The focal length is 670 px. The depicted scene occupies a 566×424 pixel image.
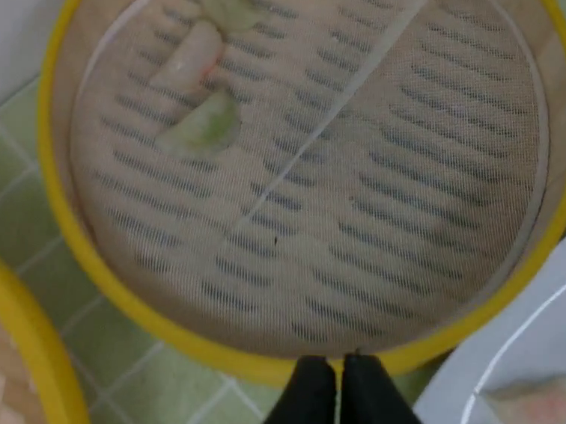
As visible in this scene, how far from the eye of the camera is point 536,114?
35.7 cm

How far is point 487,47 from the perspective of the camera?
373 mm

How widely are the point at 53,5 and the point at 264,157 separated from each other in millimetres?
132

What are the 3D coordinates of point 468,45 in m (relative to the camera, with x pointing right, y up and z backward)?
(0.103, 0.093, -0.375)

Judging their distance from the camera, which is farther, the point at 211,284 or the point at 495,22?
the point at 495,22

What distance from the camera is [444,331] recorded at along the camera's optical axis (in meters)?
0.288

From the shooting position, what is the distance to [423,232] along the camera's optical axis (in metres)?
0.342

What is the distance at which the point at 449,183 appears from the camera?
0.351 m

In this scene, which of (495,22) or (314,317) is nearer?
(314,317)

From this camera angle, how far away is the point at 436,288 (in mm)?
331

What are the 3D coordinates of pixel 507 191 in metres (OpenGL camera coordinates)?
(0.117, 0.011, -0.347)

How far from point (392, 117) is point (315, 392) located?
0.284m

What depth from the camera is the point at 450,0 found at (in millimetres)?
382

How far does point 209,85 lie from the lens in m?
0.369

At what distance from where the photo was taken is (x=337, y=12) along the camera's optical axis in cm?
38.8

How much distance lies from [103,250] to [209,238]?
0.052 meters

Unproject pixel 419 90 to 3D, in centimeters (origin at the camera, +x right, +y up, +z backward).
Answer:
(7.5, 6.7, -37.0)

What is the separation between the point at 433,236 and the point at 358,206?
0.135 feet

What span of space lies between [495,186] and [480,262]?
43 millimetres

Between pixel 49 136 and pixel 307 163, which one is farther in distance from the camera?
pixel 307 163

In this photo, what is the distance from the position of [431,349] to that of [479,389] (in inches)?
2.38
